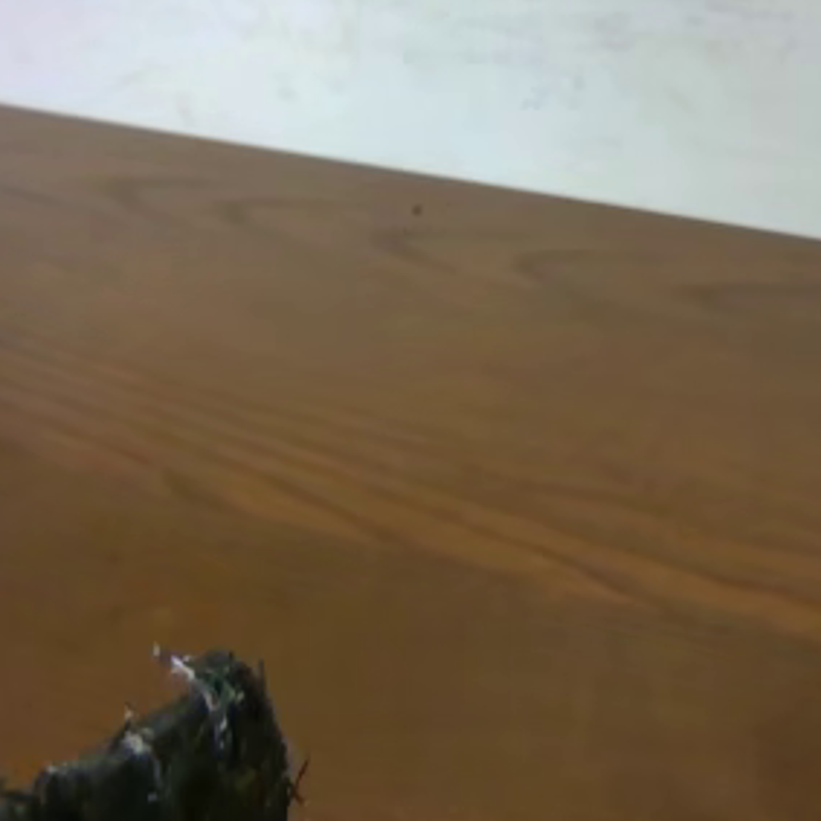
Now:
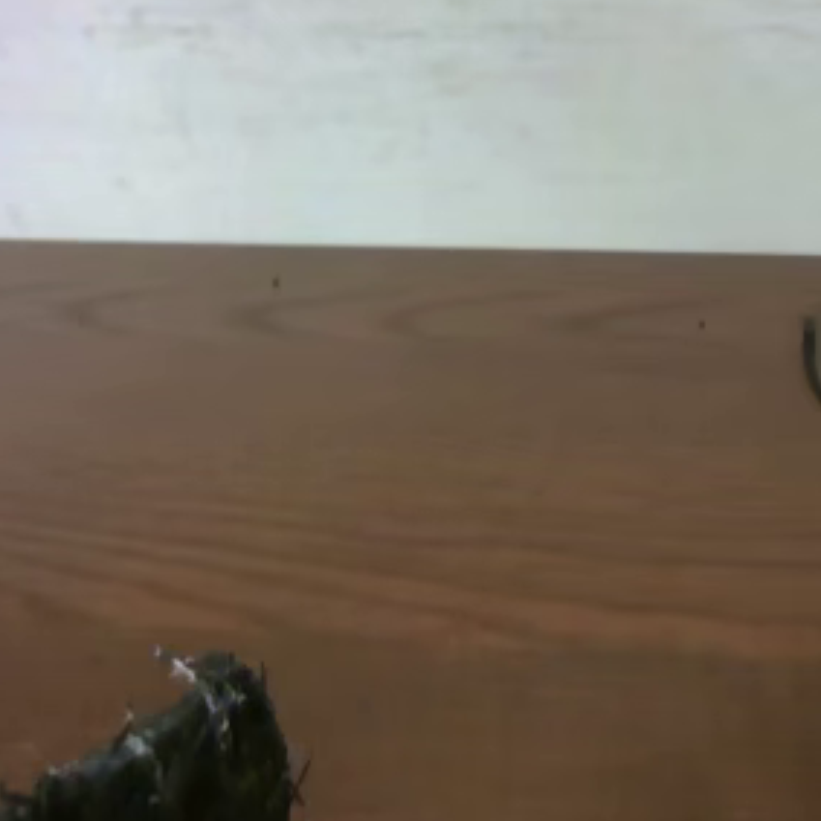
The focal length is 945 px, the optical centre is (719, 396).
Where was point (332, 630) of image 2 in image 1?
[444, 555]
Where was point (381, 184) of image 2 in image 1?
[529, 129]
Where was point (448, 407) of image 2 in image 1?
[570, 357]
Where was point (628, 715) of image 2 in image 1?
[718, 685]
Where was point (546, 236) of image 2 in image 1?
[681, 203]
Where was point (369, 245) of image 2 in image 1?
[508, 186]
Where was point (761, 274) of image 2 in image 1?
out of view
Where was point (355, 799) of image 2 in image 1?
[453, 719]
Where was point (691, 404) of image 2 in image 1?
[807, 391]
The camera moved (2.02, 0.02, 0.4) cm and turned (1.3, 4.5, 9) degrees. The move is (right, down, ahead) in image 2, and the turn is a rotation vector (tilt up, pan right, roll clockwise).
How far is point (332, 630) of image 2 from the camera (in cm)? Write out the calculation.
Match in image 1: (444, 555)
Lens distortion: small
Without the rotation = (444, 555) rotated by (-1.3, -4.5, -9) degrees = (391, 630)
Disparity in x = 391 - 332 = 59 px
Pixels from centre = 391 - 719 = -328 px
Depth = (focal length * move right - pixels from centre * move ahead) / disparity = (945 * 2.02 - (-328) * 0.4) / 59 = (1908.9 - (-131.2)) / 59 = 2040.1 / 59 = 34.6 cm
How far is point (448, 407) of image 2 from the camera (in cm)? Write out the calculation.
Match in image 1: (570, 357)
Lens distortion: small
Without the rotation = (570, 357) rotated by (-1.3, -4.5, -9) degrees = (491, 408)
Disparity in x = 491 - 448 = 43 px
Pixels from centre = 491 - 719 = -228 px
Depth = (focal length * move right - pixels from centre * move ahead) / disparity = (945 * 2.02 - (-228) * 0.4) / 43 = (1908.9 - (-91.2)) / 43 = 2000.1 / 43 = 46.5 cm
